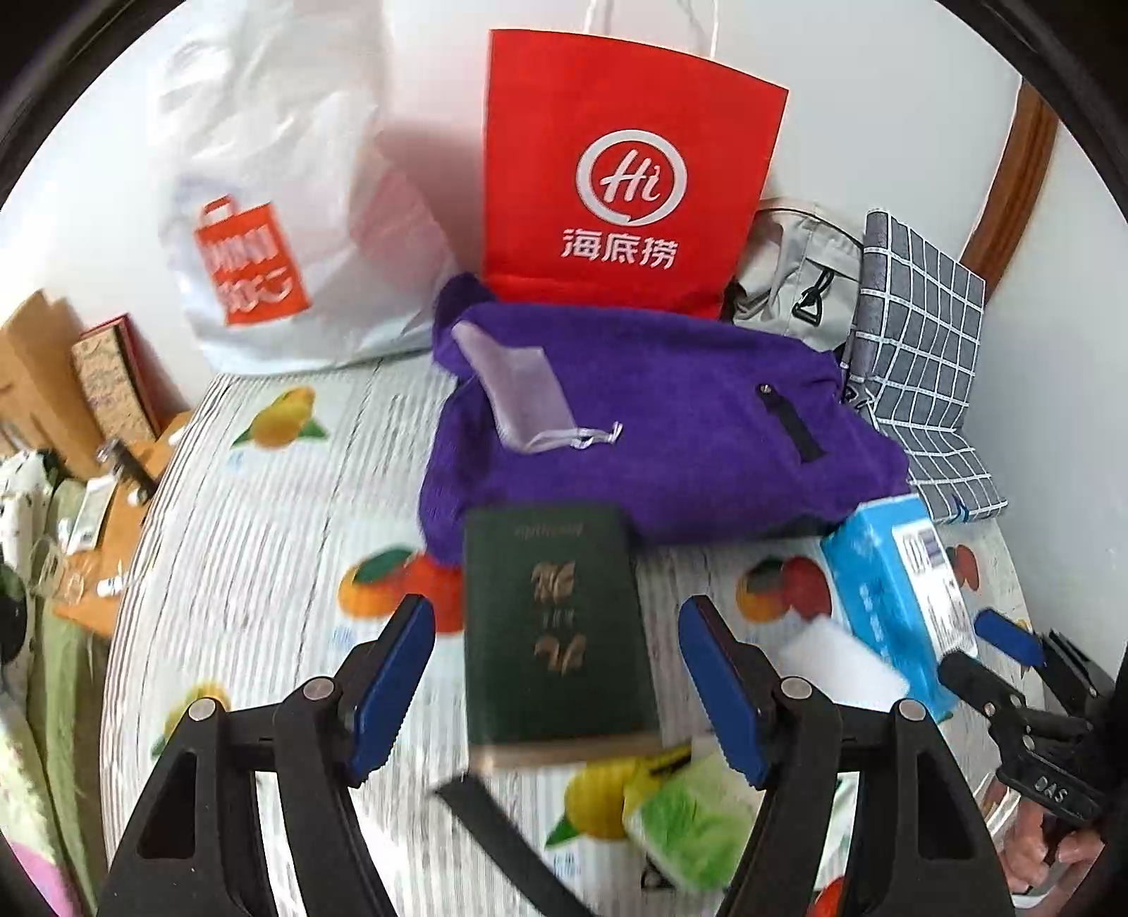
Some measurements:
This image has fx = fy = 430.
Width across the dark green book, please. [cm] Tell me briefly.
About 7.7 centimeters.
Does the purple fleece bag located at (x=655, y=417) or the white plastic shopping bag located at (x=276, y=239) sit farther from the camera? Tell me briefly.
The purple fleece bag is further.
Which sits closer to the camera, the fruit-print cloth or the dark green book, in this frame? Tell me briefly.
It looks like the dark green book is nearer.
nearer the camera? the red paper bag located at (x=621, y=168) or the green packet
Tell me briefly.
That would be the green packet.
